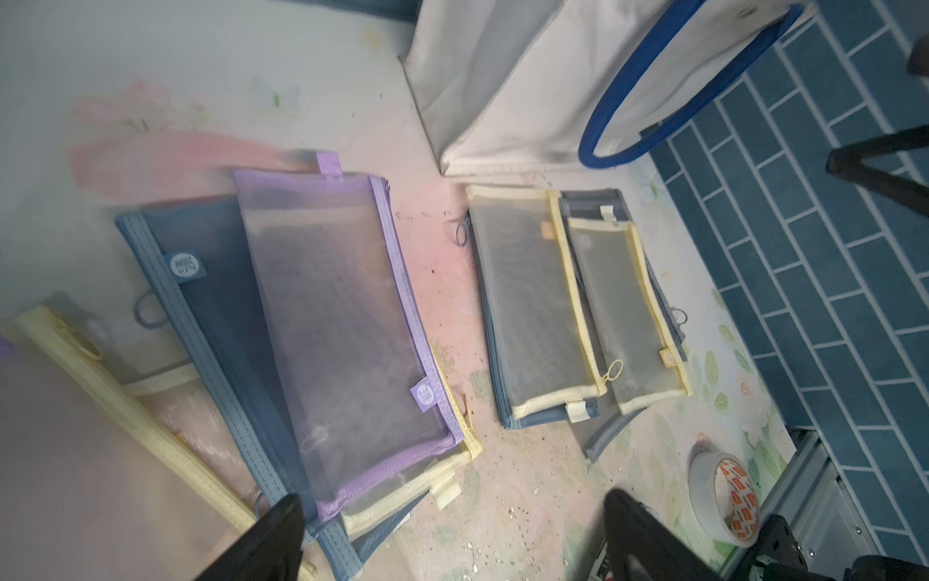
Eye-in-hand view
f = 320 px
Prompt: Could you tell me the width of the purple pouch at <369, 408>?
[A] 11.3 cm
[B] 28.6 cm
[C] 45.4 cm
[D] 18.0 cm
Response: [A] 11.3 cm

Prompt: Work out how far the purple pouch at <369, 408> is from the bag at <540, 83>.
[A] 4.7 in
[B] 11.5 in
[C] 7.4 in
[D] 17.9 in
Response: [B] 11.5 in

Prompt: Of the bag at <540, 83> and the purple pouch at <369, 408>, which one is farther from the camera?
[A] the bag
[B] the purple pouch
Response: [A] the bag

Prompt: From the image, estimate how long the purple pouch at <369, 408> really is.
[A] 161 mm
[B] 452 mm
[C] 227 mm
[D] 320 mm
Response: [C] 227 mm

